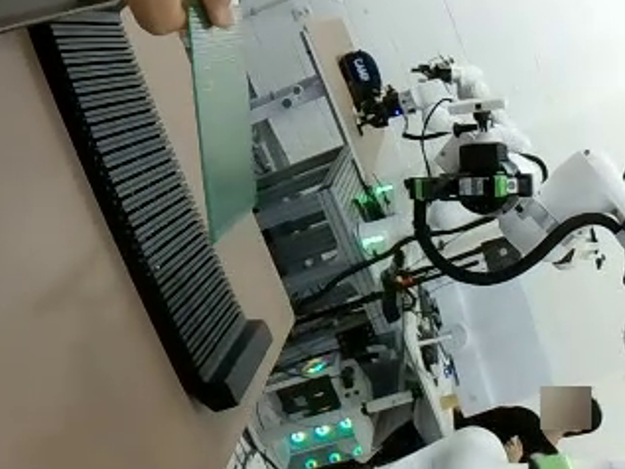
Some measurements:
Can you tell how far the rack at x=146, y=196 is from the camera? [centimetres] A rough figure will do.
74 cm
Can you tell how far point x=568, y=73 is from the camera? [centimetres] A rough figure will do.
417 cm
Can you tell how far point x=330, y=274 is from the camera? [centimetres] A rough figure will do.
263 cm
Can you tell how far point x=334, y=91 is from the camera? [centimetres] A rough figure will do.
247 cm
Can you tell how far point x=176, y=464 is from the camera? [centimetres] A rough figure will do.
65 cm
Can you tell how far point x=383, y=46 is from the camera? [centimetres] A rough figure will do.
431 cm
